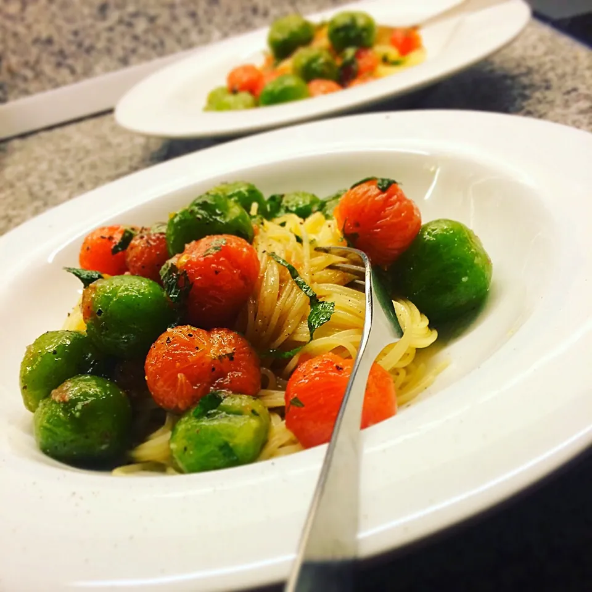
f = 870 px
The green round vegetable at pixel [444, 270] is roughly 2.8 centimetres across.
The chopped herb at pixel [316, 303] sits 24.6 centimetres from the camera.
Measured from the camera, the green round vegetable at pixel [444, 270] is 24.3 centimetres away.
